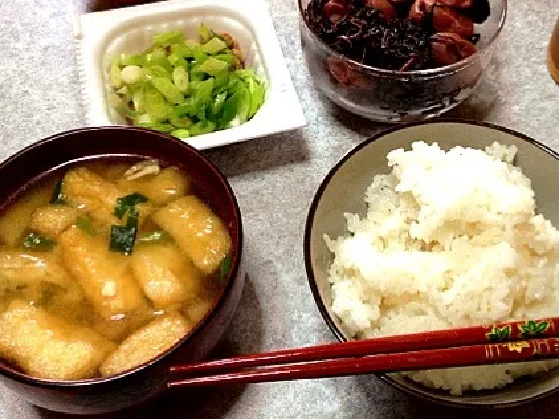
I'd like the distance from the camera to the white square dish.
0.583 m
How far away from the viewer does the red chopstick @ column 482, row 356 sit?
0.431 m
